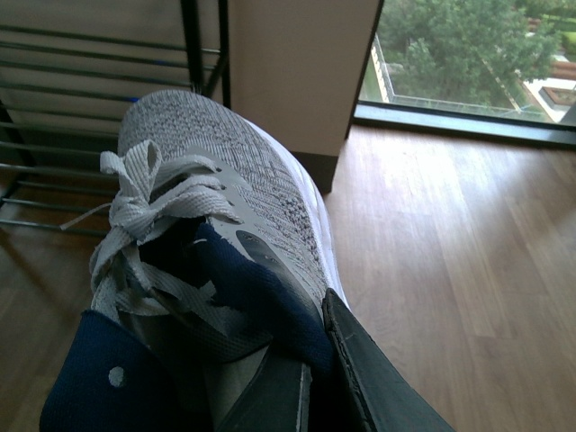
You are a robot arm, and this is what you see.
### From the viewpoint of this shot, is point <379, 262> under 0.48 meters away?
no

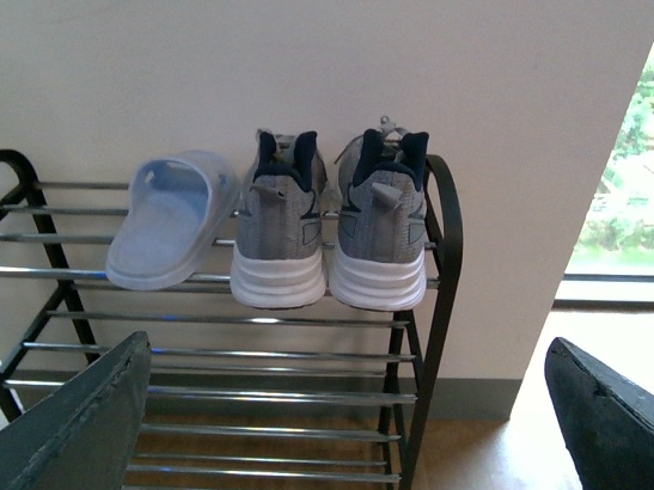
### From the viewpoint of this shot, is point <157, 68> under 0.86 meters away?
yes

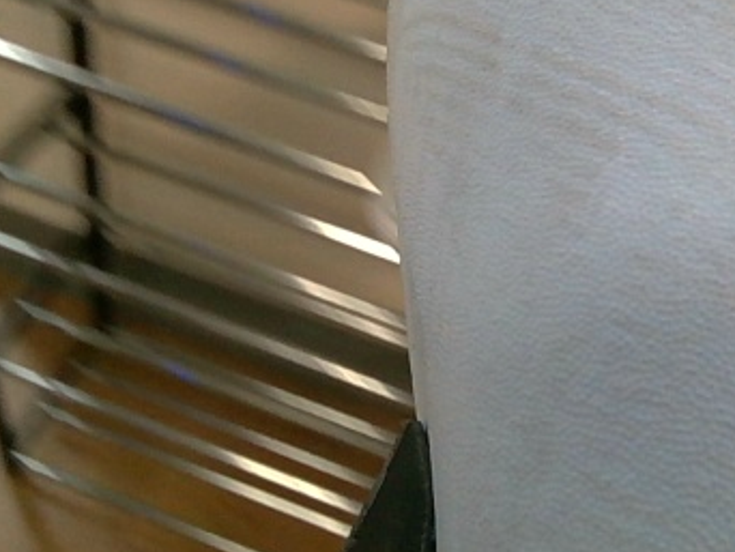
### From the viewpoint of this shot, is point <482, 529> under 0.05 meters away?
no

